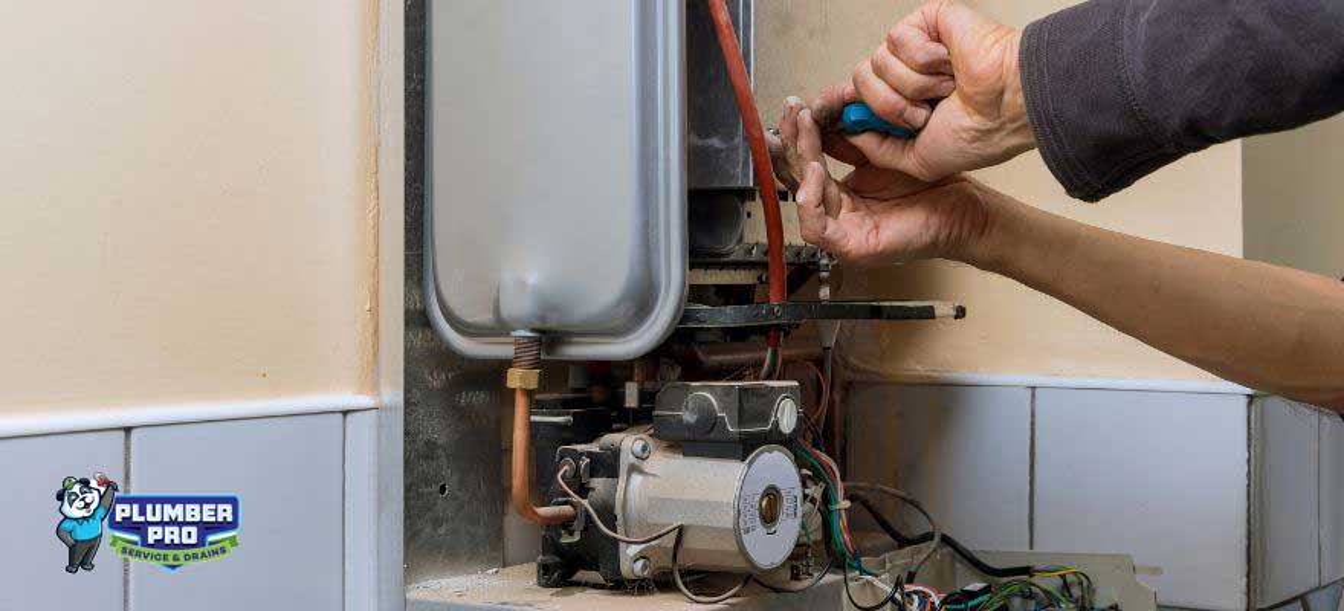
Depth check: which is nearer the camera, the copper pipe located at [524, 434] or the white wall tile located at [949, 455]? the copper pipe
From where this photo was taken, how far away is the blue-handled screwdriver (metres)? Roughly 1.35 m.
Hey, which is nearer the camera, the metal bracket located at [817, 313] or pixel [1020, 103]? Pixel [1020, 103], it seems.
What distance is pixel [663, 46] from the camera at (metres)? 1.41 m from the camera.
Distance of pixel [1079, 390] from the lens (metres)? Depth: 1.75 m.
What's the distance from my viewpoint to pixel [959, 365] (metres)? Looks like 1.82 m.
